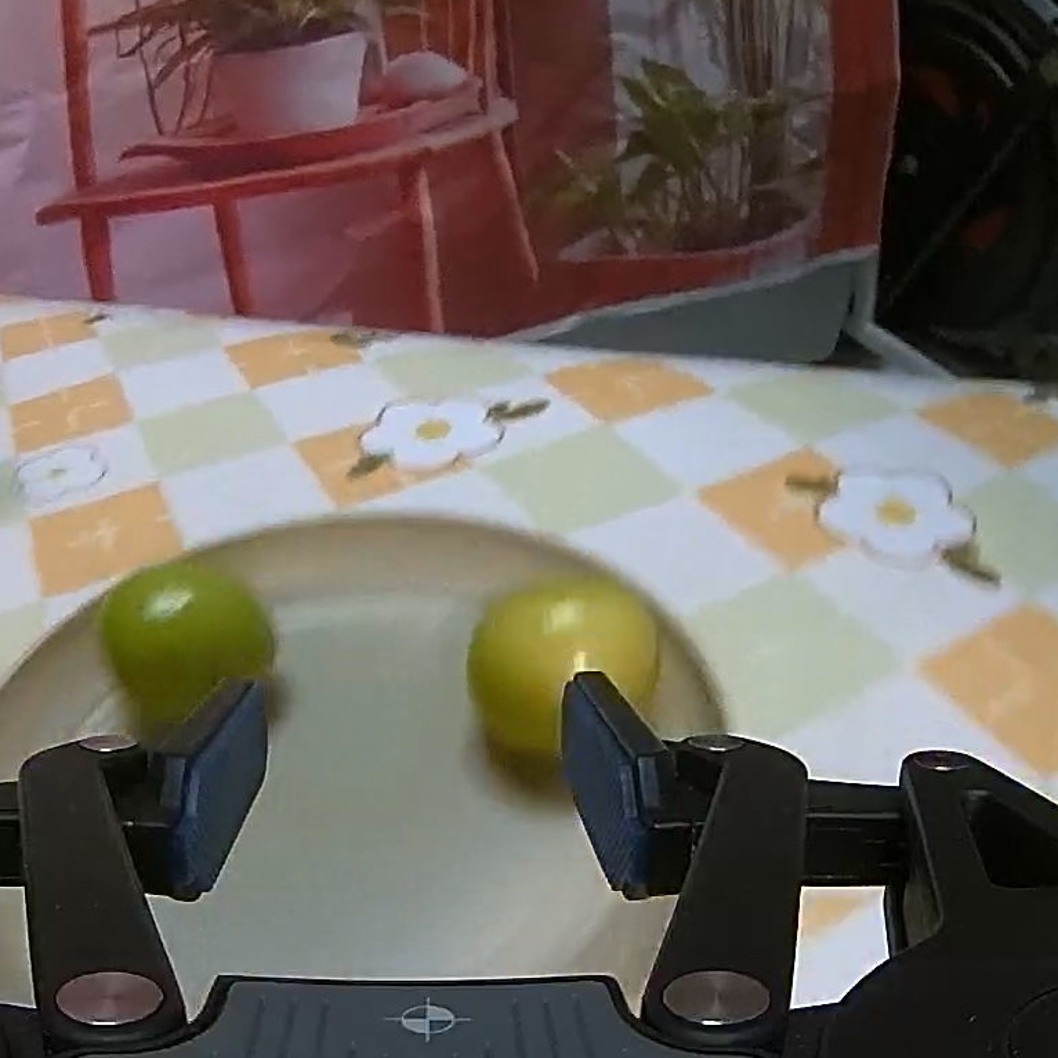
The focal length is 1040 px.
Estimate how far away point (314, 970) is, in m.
0.211
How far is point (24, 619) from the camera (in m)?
0.335
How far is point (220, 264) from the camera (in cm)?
94.9
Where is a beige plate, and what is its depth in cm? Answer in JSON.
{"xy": [390, 851], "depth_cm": 23.8}
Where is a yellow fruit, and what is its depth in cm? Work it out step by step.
Pixel: (543, 633)
Endpoints: (471, 696), (657, 630)
Span in pixels = √((657 − 471)² + (696 − 630)²) = 197 px
Actual span ≈ 4.8 cm
Distance from the camera = focal length × actual span / span in pixels = 1040 × 4.8 / 197 = 25.3 cm
